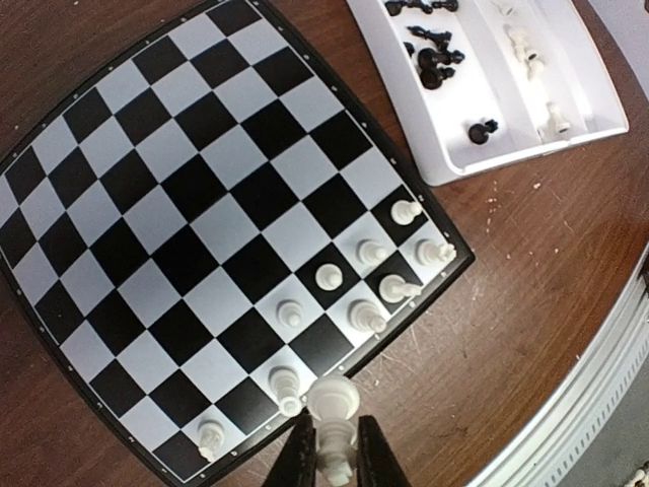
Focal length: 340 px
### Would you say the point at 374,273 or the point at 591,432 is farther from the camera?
the point at 591,432

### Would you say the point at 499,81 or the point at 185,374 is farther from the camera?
the point at 499,81

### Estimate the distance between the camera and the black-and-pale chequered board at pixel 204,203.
19.7 cm

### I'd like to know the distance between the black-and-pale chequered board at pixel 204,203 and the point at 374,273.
11.6 cm

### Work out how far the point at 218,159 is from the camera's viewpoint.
20.0 cm

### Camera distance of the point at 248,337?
20.1 cm

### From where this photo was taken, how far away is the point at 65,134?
17.5 cm

